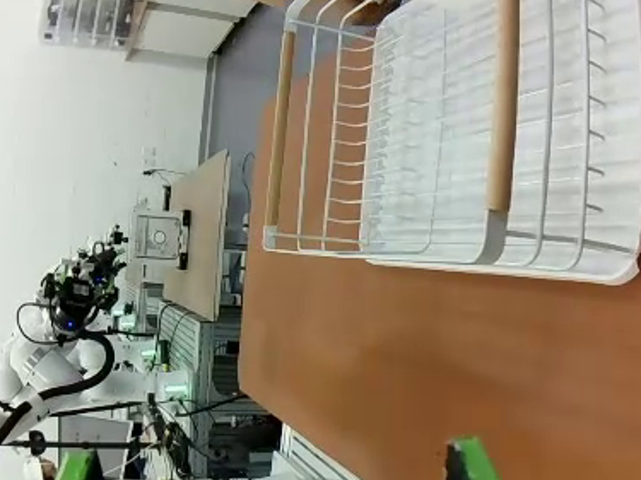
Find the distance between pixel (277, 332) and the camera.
Roughly 41.7 inches
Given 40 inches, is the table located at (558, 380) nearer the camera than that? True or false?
True
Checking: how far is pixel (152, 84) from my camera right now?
Roughly 225.4 inches
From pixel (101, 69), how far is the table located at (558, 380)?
Roughly 227.6 inches
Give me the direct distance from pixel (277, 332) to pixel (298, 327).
Roughly 3.7 inches
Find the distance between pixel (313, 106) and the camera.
Roughly 39.9 inches
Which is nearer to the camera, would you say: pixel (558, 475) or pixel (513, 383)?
Pixel (558, 475)
